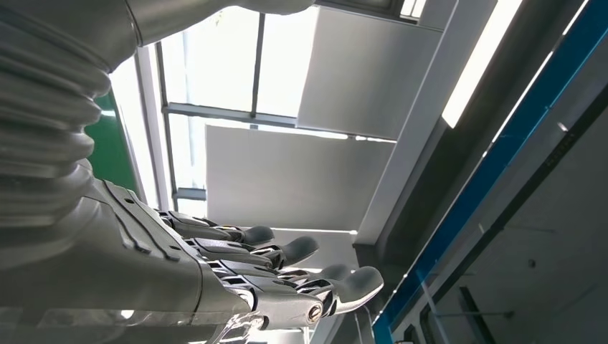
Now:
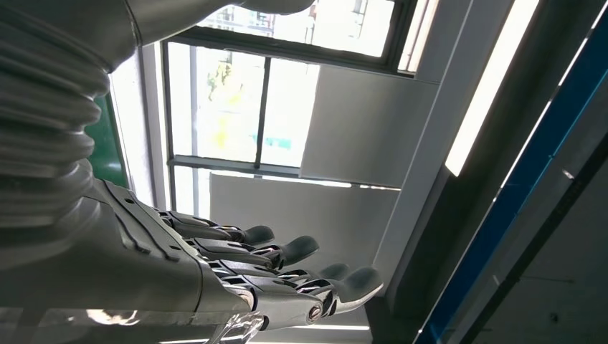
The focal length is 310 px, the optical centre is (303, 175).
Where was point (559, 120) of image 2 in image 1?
[560, 70]
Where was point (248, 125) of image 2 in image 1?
[243, 73]
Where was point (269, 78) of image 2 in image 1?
[265, 21]
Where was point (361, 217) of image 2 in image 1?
[355, 169]
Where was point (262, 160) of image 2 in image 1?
[258, 110]
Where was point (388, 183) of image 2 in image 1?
[385, 134]
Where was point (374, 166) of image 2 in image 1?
[371, 118]
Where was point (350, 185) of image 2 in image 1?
[346, 137]
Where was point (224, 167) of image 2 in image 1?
[220, 116]
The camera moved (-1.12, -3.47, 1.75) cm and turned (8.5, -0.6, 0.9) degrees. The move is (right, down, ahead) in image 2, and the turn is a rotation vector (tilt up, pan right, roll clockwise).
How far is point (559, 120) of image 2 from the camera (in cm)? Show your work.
Match in image 1: (560, 70)
Lens distortion: small
Without the rotation = (560, 70) rotated by (-8.5, 0.6, -0.9) degrees = (554, 115)
Disparity in x = 554 - 559 = -5 px, too small to triangulate
Depth by eye: about 149.1 cm
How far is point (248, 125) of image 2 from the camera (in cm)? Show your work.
Match in image 1: (243, 73)
Lens distortion: small
Without the rotation = (243, 73) rotated by (-8.5, 0.6, -0.9) degrees = (247, 123)
Disparity in y = 123 - 125 = -2 px, too small to triangulate
Depth by eye: about 302.1 cm
